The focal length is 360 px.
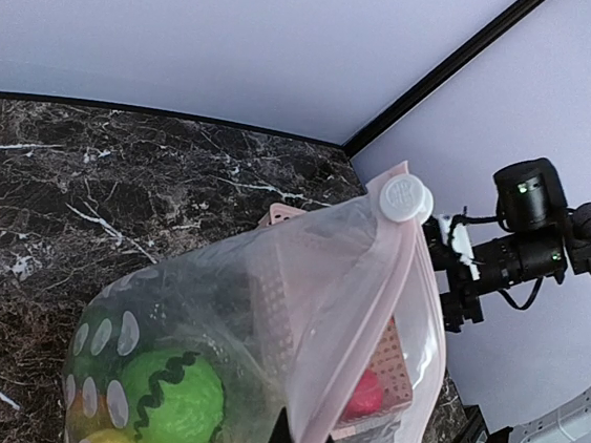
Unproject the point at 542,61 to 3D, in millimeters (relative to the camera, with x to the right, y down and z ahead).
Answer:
(532, -348, 599)

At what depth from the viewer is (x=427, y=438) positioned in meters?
0.54

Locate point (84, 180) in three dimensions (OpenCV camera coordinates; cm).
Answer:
(-25.8, -5.2, 38.8)

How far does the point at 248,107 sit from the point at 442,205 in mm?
480

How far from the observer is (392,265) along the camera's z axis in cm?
10.6

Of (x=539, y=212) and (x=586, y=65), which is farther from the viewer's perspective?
(x=586, y=65)

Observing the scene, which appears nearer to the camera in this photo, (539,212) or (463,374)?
(539,212)

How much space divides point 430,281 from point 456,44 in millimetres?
787

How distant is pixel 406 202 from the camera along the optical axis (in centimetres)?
11.1

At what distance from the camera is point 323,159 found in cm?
78.6

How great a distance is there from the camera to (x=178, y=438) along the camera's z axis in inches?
5.56

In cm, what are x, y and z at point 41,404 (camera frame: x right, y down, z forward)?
(-23.0, 16.5, 23.9)

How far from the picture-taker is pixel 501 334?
674 millimetres

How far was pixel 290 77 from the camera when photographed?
0.62 meters

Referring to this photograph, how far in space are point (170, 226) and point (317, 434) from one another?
406 mm

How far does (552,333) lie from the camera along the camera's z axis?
0.59 meters

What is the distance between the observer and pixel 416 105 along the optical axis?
0.82 m

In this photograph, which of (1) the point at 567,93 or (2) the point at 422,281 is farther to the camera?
(1) the point at 567,93

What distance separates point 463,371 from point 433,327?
2.548 ft

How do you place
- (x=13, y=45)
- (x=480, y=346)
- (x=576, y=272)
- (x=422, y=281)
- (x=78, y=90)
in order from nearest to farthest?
(x=422, y=281), (x=576, y=272), (x=13, y=45), (x=78, y=90), (x=480, y=346)

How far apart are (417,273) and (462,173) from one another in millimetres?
731

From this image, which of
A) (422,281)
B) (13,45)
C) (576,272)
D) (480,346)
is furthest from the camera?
(480,346)

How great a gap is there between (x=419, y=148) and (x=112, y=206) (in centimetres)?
68.8
